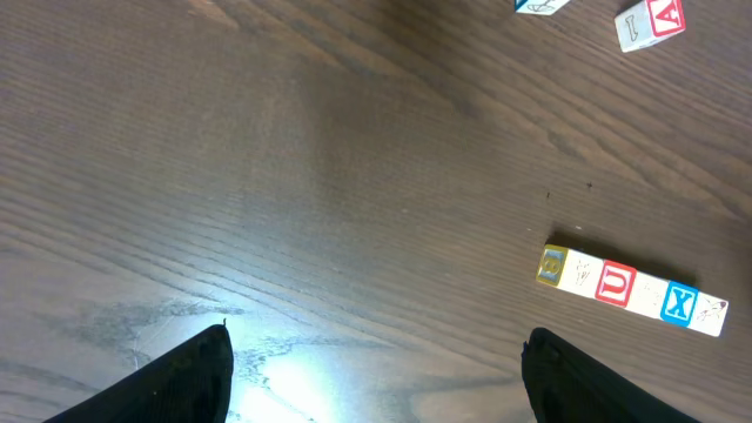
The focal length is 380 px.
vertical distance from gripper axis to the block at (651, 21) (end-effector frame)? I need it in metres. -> up 0.076
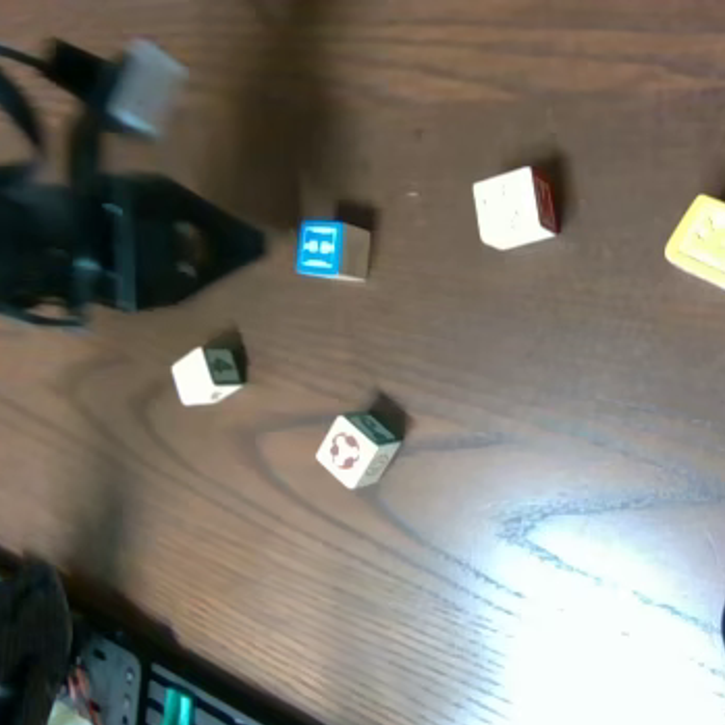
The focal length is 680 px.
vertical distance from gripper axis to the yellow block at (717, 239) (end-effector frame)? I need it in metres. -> up 0.006
